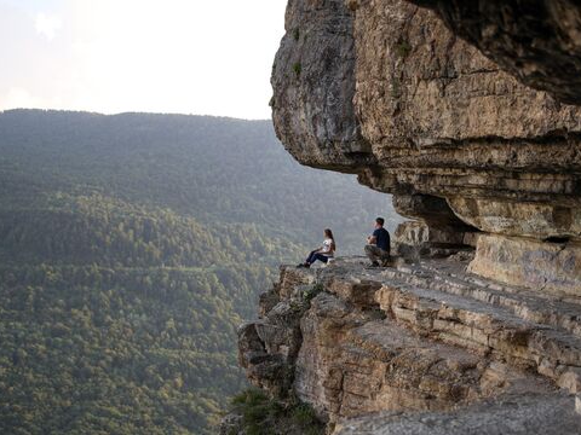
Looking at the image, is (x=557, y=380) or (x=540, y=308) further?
(x=540, y=308)

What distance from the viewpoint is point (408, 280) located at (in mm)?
13300

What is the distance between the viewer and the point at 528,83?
523cm

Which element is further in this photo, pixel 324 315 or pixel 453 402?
pixel 324 315

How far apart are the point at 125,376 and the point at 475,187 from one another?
4970 centimetres

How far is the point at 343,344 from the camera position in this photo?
41.4ft

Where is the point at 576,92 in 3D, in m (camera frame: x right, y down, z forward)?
(2.15, -0.94, 5.01)

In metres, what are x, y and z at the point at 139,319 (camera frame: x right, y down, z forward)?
(-15.67, 10.64, 70.39)

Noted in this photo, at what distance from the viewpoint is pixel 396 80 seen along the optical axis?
11.9 m

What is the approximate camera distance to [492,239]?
535 inches

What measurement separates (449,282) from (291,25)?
27.7 feet

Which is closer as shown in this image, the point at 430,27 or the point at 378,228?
the point at 430,27

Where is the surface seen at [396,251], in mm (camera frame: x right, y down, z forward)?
(2742, 893, 17371)

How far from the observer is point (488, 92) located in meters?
9.66

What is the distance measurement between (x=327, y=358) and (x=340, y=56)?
21.6 feet

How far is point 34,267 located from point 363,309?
73.1 m

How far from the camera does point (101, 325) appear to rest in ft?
221

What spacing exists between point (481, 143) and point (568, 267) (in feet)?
9.20

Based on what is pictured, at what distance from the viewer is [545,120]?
872 cm

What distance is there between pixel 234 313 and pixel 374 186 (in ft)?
196

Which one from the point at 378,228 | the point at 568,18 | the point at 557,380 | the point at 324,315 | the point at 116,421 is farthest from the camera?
the point at 116,421

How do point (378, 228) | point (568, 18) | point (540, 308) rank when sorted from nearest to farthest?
point (568, 18) < point (540, 308) < point (378, 228)

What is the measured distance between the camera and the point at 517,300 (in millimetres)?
10579
